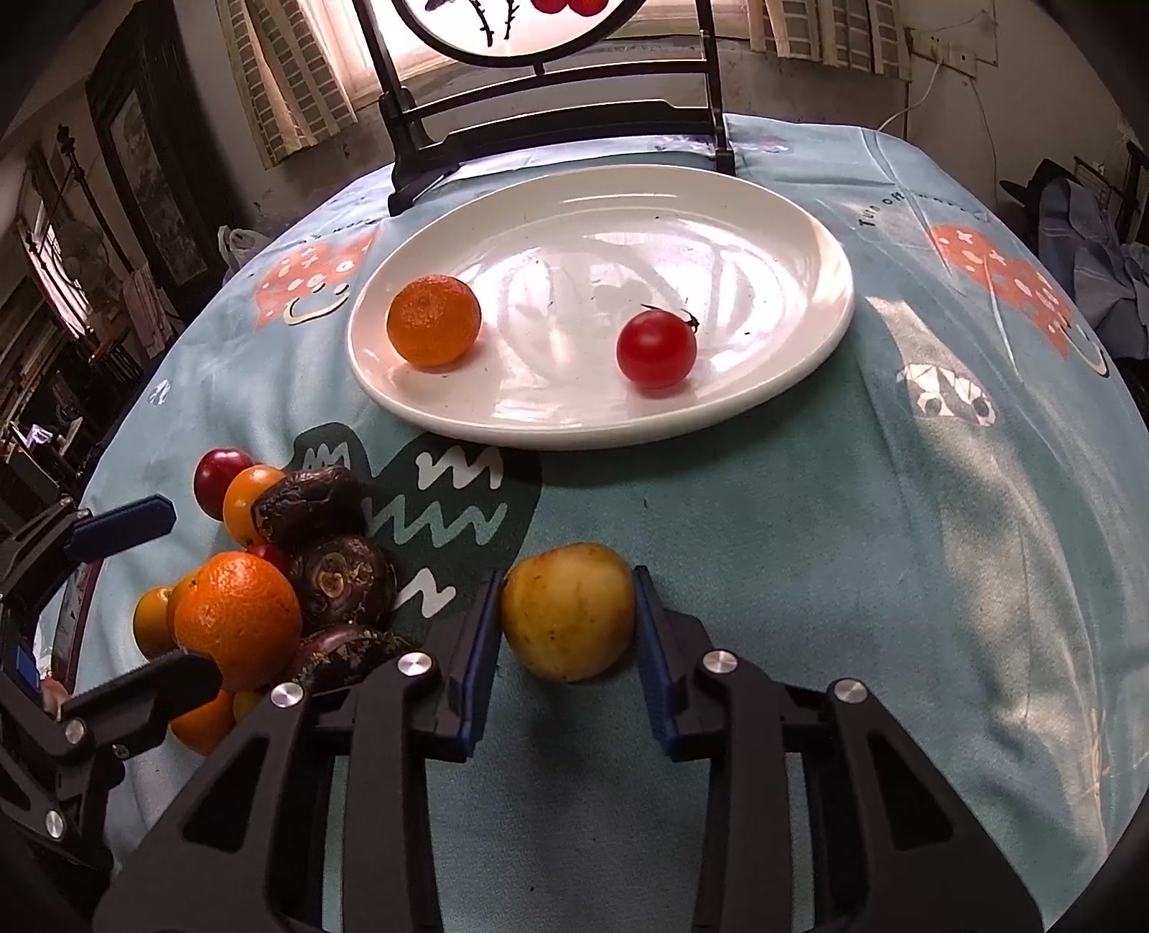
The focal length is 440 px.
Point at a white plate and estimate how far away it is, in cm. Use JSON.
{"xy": [560, 257], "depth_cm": 24.8}
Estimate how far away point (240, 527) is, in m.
0.149
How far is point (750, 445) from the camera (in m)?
0.152
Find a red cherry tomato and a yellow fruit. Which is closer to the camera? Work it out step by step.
Red cherry tomato: at (656, 351), depth ~ 15.2 cm
Yellow fruit: at (568, 601), depth ~ 10.1 cm
Compare the depths: 10.1 < 15.2
Answer: yellow fruit
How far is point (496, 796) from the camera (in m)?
0.102
